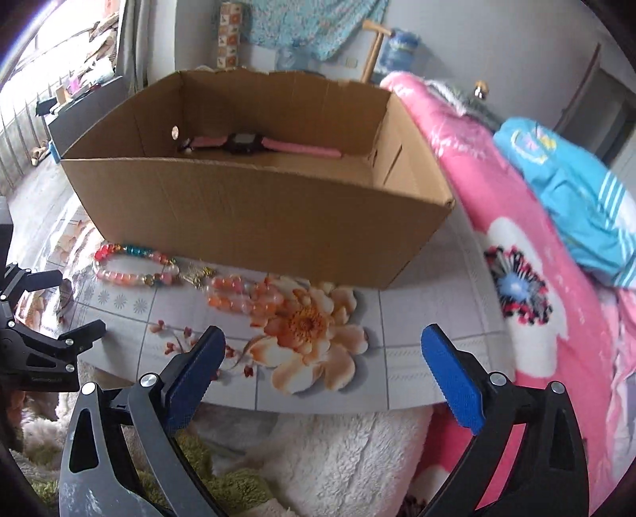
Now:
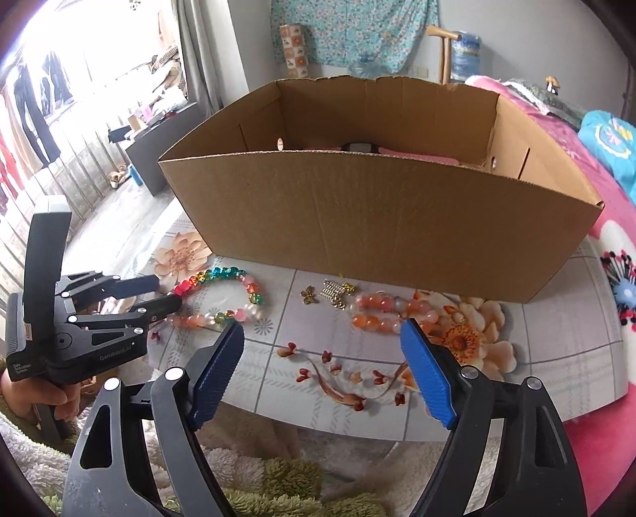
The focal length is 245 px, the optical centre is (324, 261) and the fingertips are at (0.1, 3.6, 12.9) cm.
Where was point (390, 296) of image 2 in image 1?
[241, 280]
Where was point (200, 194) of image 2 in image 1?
[89, 189]
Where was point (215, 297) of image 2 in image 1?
[104, 280]
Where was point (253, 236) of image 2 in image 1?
[130, 225]
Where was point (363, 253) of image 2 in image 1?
[224, 243]
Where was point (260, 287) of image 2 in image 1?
[138, 270]
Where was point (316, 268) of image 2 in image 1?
[185, 254]
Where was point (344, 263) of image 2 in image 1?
[207, 250]
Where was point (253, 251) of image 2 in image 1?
[133, 239]
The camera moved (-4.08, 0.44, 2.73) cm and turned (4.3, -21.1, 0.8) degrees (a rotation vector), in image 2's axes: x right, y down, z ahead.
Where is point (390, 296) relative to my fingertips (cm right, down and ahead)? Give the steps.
In image 1: (241, 280)
Lens distortion: too large to triangulate
Estimated depth ≈ 17.1 cm
Right of the camera = (x - centre x) * depth / focal length = (390 - 324) * 17.1 / 245 = 4.6 cm
Down from the camera = (y - centre y) * depth / focal length = (296 - 261) * 17.1 / 245 = 2.4 cm
From the fingertips = (right, down, depth) - fingertips = (4.6, 2.4, 17.1) - (0.1, 3.6, 12.9) = (4.5, -1.2, 4.2) cm
If I closed now, would that point be between the fingertips? no
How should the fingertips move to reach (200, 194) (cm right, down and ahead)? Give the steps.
In image 1: (89, 189)
Lens distortion: too large to triangulate
Estimated depth ≈ 14.4 cm
Right of the camera ≈ -8.3 cm
Down from the camera ≈ -4.5 cm
From the fingertips = (right, down, depth) - fingertips = (-8.3, -4.5, 14.4) - (0.1, 3.6, 12.9) = (-8.4, -8.1, 1.5) cm
If I closed now, would that point be between the fingertips? no
